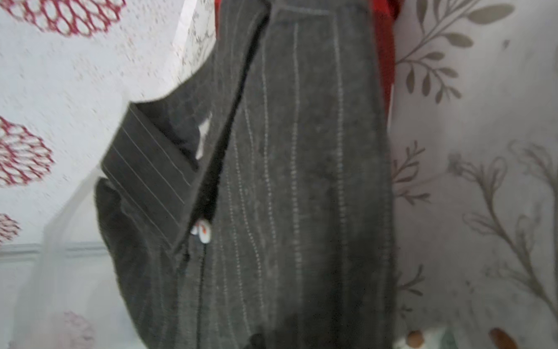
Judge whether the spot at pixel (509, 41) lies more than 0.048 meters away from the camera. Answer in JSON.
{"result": true}
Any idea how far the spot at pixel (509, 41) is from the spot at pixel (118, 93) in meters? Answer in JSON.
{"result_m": 0.596}
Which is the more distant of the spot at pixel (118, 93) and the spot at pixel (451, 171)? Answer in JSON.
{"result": "spot at pixel (118, 93)"}
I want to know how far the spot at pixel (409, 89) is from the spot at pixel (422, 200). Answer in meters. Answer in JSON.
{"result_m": 0.042}
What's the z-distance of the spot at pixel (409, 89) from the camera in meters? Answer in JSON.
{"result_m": 0.110}
